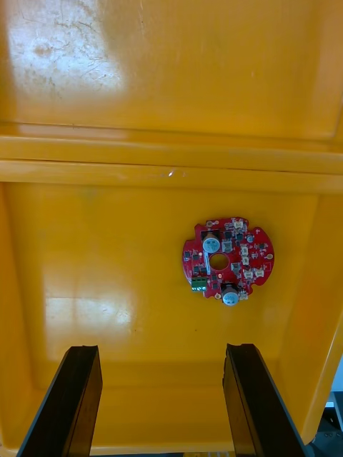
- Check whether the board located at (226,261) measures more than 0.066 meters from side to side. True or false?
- True
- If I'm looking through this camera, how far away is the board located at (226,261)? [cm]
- Close to 28.7 centimeters.
